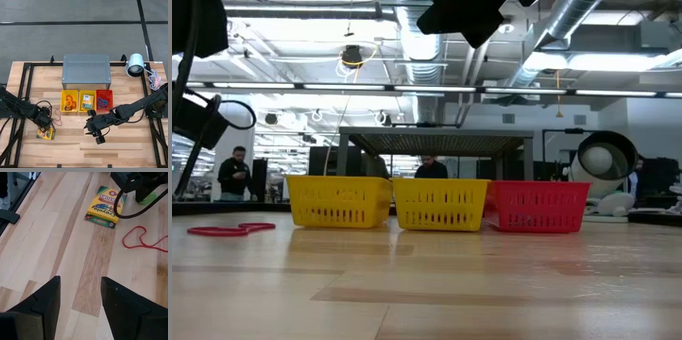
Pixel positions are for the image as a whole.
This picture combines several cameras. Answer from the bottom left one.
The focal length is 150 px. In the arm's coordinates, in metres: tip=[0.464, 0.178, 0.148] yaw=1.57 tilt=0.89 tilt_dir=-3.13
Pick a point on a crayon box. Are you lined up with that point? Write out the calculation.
Crayon box: pixel (105, 201)
Spot straight below the gripper: (74, 317)
Offset right in the image ≈ 0.077 m
Offset up in the image ≈ 0.253 m
Image right, in the arm's axes = (cos(yaw), sin(yaw)) = (cos(1.57), sin(1.57)) = (0.001, 1.000)
Image up, in the arm's axes = (-sin(yaw), cos(yaw)) = (-1.000, 0.001)
Move = offset right × image right + offset up × image up = 0.077 × (0.001, 1.000) + 0.253 × (-1.000, 0.001) = (-0.253, 0.077) m
Target = tip + move = (0.464, 0.178) + (-0.253, 0.077) = (0.211, 0.255) m
Length of the move = √((-0.253)² + 0.077²) = 0.264 m
Lined up (within 0.02 m)? 0.264 ≥ 0.02, so no
